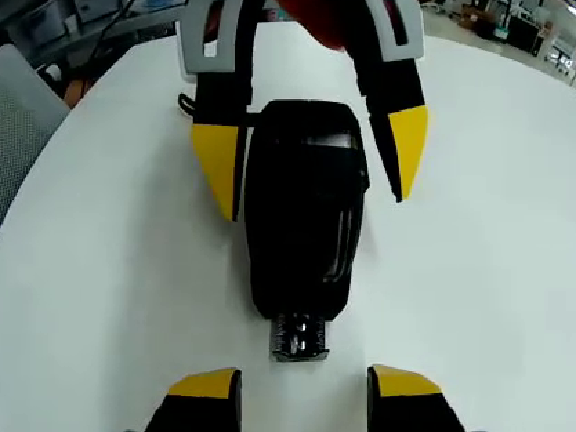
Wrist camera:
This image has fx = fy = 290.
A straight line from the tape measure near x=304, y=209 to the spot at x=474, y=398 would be 13.8 centimetres long.
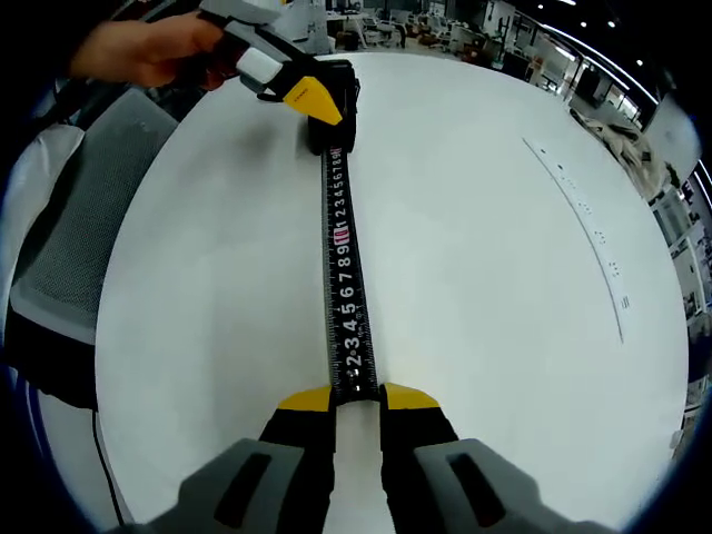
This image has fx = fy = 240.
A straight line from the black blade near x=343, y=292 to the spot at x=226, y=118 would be 34.6 centimetres long.
